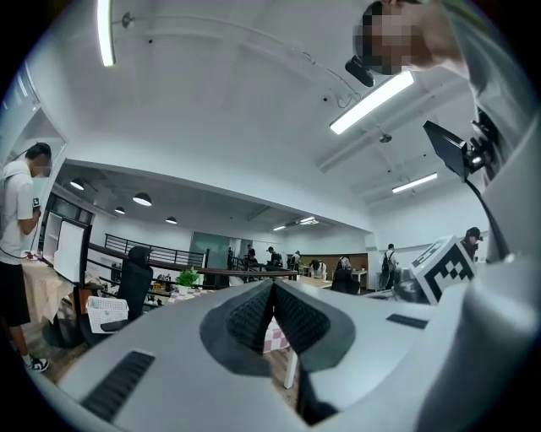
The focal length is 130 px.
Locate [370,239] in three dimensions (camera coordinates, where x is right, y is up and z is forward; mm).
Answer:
(3601, -787, 3904)

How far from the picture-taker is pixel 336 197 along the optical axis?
3.142 m

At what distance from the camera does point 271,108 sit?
1958 millimetres

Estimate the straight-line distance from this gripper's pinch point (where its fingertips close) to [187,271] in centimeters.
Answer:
136.4

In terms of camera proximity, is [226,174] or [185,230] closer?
[226,174]

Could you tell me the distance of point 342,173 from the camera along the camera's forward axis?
10.470 feet

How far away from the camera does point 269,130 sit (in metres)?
2.432

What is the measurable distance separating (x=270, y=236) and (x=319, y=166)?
13.703 feet

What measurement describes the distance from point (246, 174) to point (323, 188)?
1.914 m

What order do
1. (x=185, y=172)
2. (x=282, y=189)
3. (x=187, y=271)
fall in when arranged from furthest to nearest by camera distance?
1. (x=282, y=189)
2. (x=185, y=172)
3. (x=187, y=271)

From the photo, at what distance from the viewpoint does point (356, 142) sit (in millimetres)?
2127

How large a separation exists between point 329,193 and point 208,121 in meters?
3.123

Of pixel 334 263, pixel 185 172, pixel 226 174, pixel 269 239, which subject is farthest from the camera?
pixel 269 239

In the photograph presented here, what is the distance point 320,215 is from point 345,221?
0.977 metres

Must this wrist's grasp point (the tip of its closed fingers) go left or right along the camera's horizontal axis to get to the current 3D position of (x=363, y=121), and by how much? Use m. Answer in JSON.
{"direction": "right", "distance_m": 1.763}

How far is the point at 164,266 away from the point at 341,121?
293.1 centimetres

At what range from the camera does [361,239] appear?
431.6 centimetres

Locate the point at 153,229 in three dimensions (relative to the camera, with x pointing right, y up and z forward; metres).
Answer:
(-5.608, -0.591, 4.789)

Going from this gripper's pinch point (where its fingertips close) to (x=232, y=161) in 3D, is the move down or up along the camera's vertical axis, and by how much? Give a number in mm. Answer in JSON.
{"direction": "up", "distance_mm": 1006}

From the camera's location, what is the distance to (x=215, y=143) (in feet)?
6.333

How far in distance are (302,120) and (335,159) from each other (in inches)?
47.45

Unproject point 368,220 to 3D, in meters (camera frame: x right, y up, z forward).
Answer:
(3.474, -0.110, 3.886)

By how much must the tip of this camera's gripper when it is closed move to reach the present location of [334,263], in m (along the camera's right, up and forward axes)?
(2.733, -1.959, 4.925)

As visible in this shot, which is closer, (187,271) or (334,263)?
(187,271)

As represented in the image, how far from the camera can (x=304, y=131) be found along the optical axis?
2351 mm

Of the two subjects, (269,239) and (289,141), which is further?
(269,239)

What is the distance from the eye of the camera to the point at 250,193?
79.33 inches
